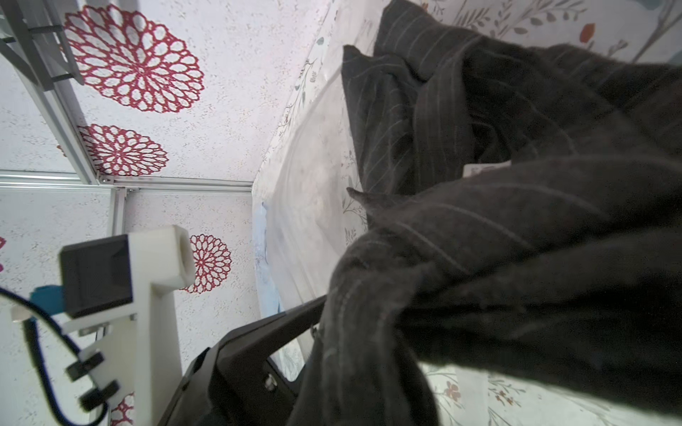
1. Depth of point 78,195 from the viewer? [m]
Around 0.644 meters.
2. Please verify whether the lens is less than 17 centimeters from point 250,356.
Yes.
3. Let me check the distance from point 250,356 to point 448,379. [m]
Around 0.203 meters.
